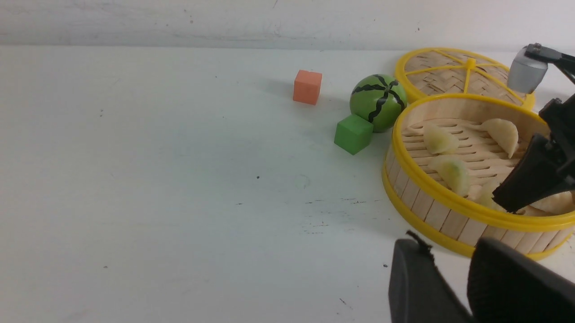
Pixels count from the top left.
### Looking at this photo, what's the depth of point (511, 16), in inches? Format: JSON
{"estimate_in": 30.5}

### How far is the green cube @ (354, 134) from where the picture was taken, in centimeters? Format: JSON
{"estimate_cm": 51.0}

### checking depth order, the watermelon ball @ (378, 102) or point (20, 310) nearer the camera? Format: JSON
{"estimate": "point (20, 310)"}

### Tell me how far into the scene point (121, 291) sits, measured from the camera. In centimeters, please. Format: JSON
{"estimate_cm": 35.8}

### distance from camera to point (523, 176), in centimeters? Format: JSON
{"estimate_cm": 35.3}

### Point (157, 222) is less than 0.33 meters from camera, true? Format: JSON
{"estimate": false}

